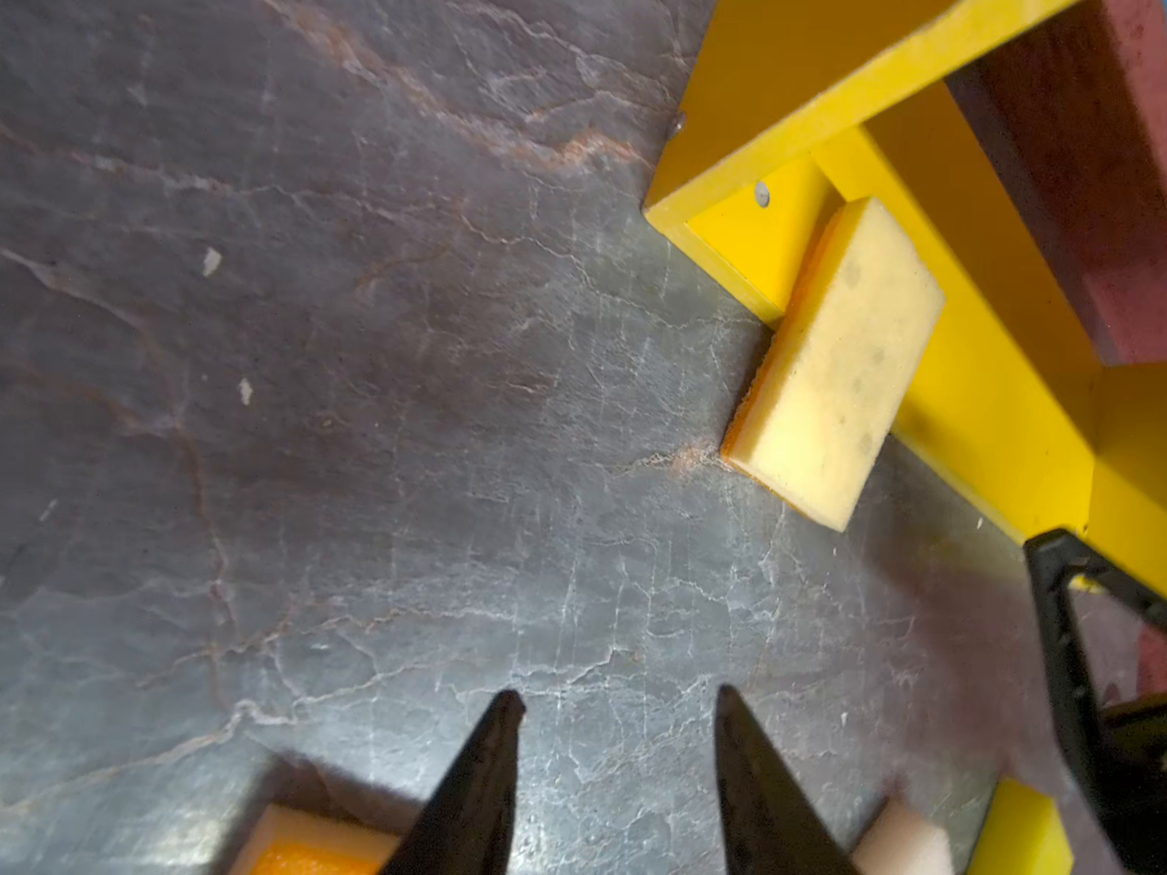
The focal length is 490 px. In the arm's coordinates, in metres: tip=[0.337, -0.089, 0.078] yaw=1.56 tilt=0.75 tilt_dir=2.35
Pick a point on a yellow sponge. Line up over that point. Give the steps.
Yellow sponge: at (1023, 846)
Spot straight below the gripper: (487, 620)
Error right in the image: about 0.350 m
Error up in the image: about -0.191 m
Image right, in the arm's axes = (cos(yaw), sin(yaw)) = (cos(1.56), sin(1.56)) = (0.011, 1.000)
Image up, in the arm's axes = (-sin(yaw), cos(yaw)) = (-1.000, 0.011)
Move = error right * image right + error up * image up = 0.350 * (0.011, 1.000) + (-0.191) * (-1.000, 0.011) = (0.195, 0.348) m
Goal = tip + move = (0.337, -0.089) + (0.195, 0.348) = (0.532, 0.259) m
Length of the move = sqrt(0.195^2 + 0.348^2) = 0.399 m
Lined up to begin with (within 0.02 m)? 0.399 >= 0.02, so no
